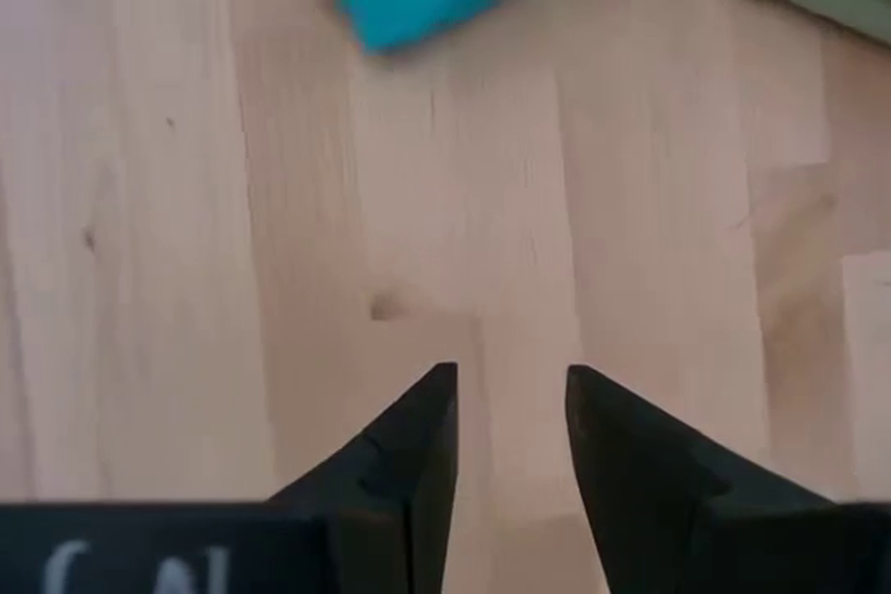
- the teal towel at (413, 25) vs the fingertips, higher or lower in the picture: higher
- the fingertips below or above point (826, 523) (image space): above
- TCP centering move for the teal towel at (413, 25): 0.036 m to the left and 0.083 m up
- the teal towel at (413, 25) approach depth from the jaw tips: 0.153 m
